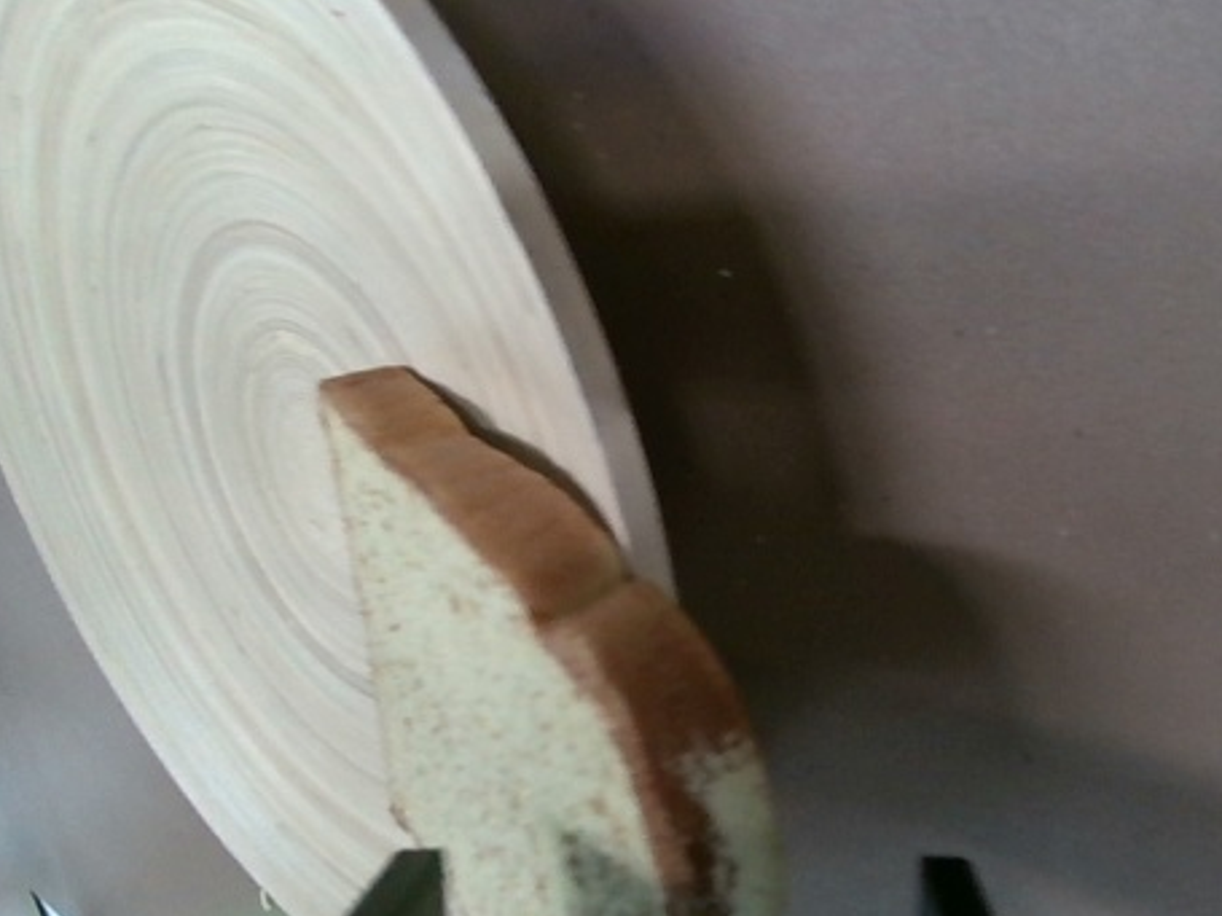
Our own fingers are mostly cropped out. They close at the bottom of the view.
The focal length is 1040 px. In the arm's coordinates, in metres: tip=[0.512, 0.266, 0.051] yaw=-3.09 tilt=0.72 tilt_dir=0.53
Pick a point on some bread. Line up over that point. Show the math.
Bread: at (562, 783)
Spot straight below the gripper: (687, 895)
Gap right in the image ~ -0.015 m
Gap up in the image ~ 0.022 m
Image right, in the arm's axes = (cos(yaw), sin(yaw)) = (cos(-3.09), sin(-3.09)) = (-0.999, -0.052)
Image up, in the arm's axes = (-sin(yaw), cos(yaw)) = (0.052, -0.999)
Move = gap right * image right + gap up * image up = -0.015 * (-0.999, -0.052) + 0.022 * (0.052, -0.999) = (0.016, -0.021) m
Target = tip + move = (0.512, 0.266) + (0.016, -0.021) = (0.528, 0.245) m
Length of the move = sqrt(0.016**2 + (-0.021)**2) = 0.026 m
Lined up to begin with (within 0.02 m)? 0.026 >= 0.02, so no
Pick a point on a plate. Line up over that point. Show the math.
Plate: at (162, 406)
Spot straight below the gripper: (687, 895)
Gap right in the image ~ -0.226 m
Gap up in the image ~ 0.030 m
Image right, in the arm's axes = (cos(yaw), sin(yaw)) = (cos(-3.09), sin(-3.09)) = (-0.999, -0.052)
Image up, in the arm's axes = (-sin(yaw), cos(yaw)) = (0.052, -0.999)
Move = gap right * image right + gap up * image up = -0.226 * (-0.999, -0.052) + 0.030 * (0.052, -0.999) = (0.227, -0.018) m
Target = tip + move = (0.512, 0.266) + (0.227, -0.018) = (0.739, 0.248) m
Length of the move = sqrt(0.227**2 + (-0.018)**2) = 0.228 m
Lined up to begin with (within 0.02 m)? 0.228 >= 0.02, so no
